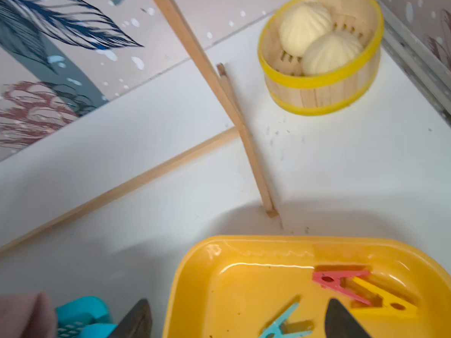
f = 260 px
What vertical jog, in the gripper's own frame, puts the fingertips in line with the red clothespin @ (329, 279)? 13.1 centimeters down
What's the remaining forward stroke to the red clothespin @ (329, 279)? about 12.7 centimeters
